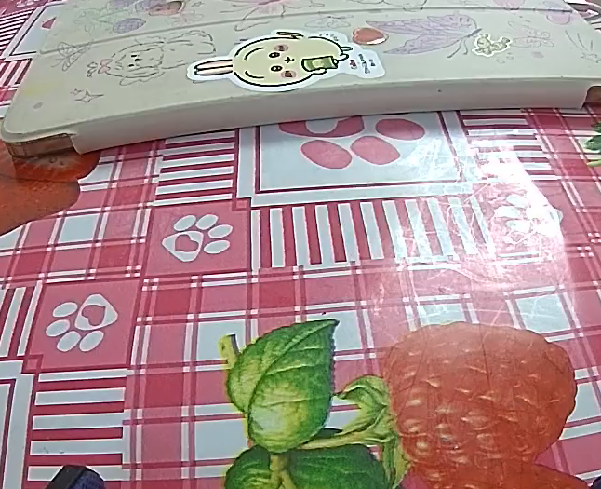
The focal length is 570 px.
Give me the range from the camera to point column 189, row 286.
It's about 14.7 cm away.
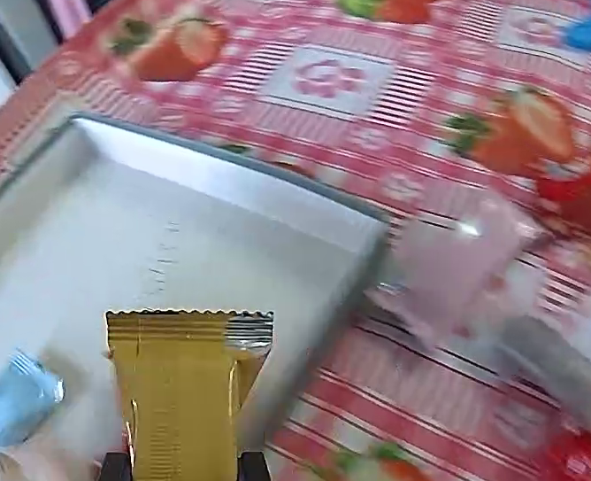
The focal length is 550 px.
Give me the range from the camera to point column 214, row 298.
It's about 25.4 cm away.
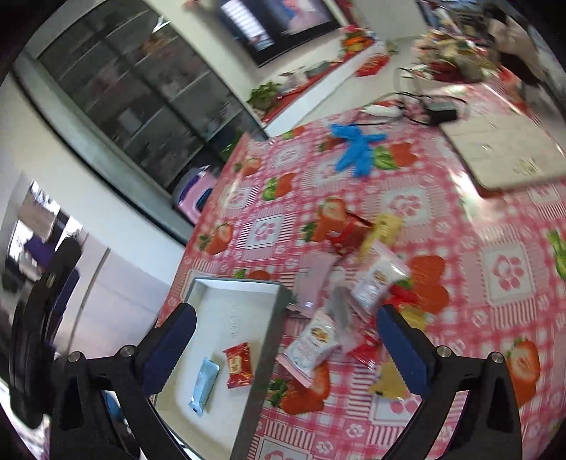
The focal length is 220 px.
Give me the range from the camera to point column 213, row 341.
It's about 32.3 cm away.
